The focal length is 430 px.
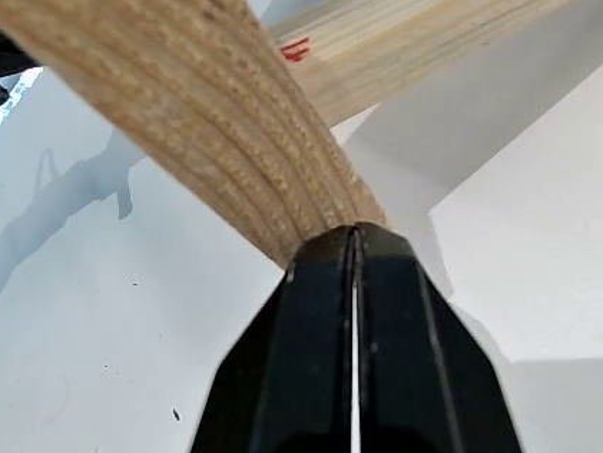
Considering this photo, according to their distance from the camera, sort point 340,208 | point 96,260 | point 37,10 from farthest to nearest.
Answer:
point 96,260
point 340,208
point 37,10

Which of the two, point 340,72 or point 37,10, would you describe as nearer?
point 37,10

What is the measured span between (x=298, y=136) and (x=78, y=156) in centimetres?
40.8

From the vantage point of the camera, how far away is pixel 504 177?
0.167 m

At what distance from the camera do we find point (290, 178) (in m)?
0.093

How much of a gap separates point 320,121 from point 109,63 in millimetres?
40

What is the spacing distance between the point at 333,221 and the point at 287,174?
0.017m

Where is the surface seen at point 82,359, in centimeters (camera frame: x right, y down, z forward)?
(-13.8, 8.4, 30.0)

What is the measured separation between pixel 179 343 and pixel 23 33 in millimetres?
206

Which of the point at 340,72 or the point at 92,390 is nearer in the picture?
the point at 340,72

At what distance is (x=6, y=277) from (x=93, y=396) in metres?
0.211

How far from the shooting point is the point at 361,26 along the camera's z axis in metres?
0.123

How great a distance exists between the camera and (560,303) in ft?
0.457

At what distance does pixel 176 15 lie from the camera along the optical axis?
76 millimetres

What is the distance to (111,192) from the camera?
0.371 m

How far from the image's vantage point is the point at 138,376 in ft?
0.850

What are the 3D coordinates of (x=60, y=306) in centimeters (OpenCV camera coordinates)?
(-17.4, 5.8, 34.5)

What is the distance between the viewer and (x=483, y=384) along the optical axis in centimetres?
5.9

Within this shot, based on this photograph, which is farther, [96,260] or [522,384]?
[96,260]

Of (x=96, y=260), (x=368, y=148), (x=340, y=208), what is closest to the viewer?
(x=340, y=208)

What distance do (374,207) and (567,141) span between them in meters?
0.101

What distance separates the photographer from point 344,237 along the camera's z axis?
0.090 m

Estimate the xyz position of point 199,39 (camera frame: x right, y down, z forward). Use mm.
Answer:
(-18, -33, 78)
